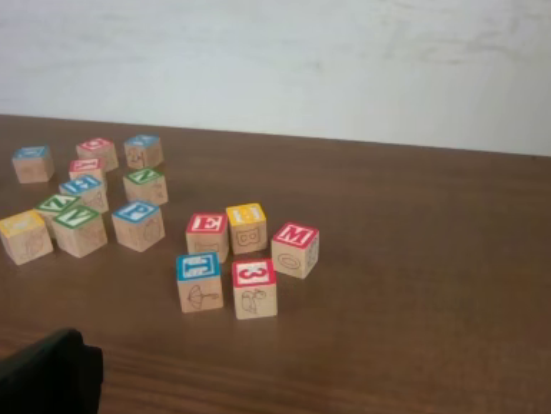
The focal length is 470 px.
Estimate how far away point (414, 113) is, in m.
0.609
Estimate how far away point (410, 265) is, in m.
0.399
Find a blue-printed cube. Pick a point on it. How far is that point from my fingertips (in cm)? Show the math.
Where the fingertips would meet: at (314, 358), depth ≈ 9.5 cm
Blue-printed cube: at (139, 217), depth ≈ 40.2 cm
Forward = object depth - fingertip depth = 40.2 - 9.5 = 30.7 cm
Right of the fingertips ≈ -15.2 cm
Down from the fingertips ≈ -0.9 cm
Straight-line distance = √(forward² + right² + down²) = √(30.7² + (-15.2)² + (-0.9)²) = 34.3 cm
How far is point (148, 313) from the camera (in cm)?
34.3
